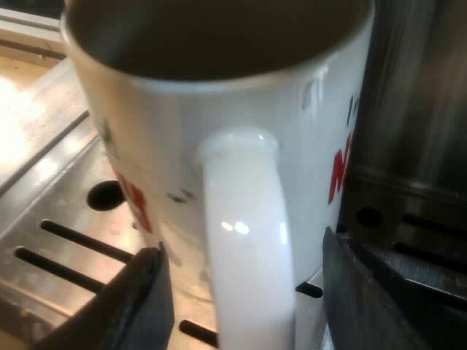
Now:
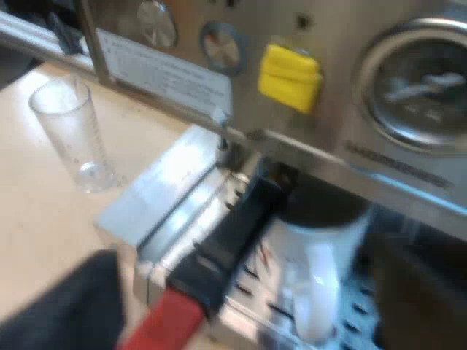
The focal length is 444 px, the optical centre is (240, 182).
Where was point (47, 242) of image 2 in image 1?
out of view
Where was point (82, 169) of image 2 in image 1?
out of view
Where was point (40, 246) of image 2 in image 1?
out of view
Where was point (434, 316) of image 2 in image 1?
on the gripper
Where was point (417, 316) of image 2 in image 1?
on the gripper
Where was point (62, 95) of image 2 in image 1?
out of view
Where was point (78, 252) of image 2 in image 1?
out of view
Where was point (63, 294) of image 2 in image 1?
on the gripper
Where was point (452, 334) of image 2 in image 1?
on the gripper
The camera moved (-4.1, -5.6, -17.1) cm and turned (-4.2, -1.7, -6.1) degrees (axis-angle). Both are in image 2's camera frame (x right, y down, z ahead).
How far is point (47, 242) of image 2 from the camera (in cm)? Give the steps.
Match in image 1: out of view, so can't triangulate
Estimated depth ≈ 44.0 cm
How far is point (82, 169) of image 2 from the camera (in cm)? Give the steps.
Match in image 1: out of view, so can't triangulate
Estimated depth ≈ 44.0 cm
